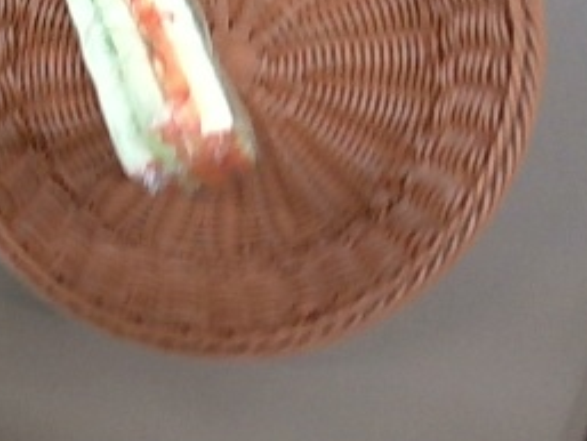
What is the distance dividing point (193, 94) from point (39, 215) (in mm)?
140

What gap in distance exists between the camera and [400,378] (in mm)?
533

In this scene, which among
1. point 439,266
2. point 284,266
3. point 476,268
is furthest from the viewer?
point 476,268

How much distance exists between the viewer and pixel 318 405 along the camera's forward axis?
53.2 centimetres

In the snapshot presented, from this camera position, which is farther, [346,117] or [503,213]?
[503,213]

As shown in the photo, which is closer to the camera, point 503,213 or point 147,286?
point 147,286

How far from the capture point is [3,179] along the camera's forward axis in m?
0.437

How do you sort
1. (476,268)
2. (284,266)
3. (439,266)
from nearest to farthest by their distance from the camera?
(439,266) < (284,266) < (476,268)

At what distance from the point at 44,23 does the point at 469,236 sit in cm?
23.9

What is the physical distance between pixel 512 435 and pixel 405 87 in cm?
22.2

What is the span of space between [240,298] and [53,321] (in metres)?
0.114

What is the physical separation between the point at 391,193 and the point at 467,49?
8.2cm

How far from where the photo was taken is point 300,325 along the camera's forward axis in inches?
18.11

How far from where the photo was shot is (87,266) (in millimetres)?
456

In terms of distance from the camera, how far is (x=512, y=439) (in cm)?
55.1

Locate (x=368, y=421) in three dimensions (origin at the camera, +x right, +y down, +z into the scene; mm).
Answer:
(43, 119, 538)

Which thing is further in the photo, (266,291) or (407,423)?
(407,423)

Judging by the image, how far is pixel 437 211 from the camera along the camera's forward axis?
18.13 inches

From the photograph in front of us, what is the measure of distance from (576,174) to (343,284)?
14.6 centimetres

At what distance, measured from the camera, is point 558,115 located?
19.73 inches

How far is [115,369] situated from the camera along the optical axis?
512 millimetres

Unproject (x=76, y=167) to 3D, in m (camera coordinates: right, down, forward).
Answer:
(-0.116, -0.028, 0.465)

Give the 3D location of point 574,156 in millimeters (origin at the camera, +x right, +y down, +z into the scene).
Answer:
(149, -35, 508)
